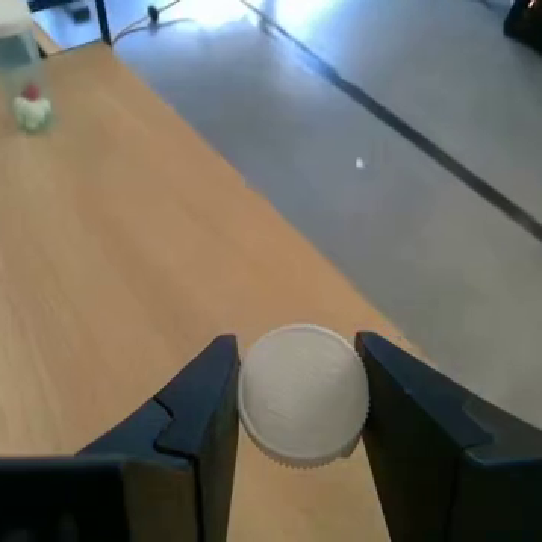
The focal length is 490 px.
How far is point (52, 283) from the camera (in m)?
0.21
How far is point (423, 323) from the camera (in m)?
1.35
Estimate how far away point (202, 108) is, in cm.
182.5
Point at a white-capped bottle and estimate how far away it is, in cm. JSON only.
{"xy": [300, 394], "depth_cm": 8.9}
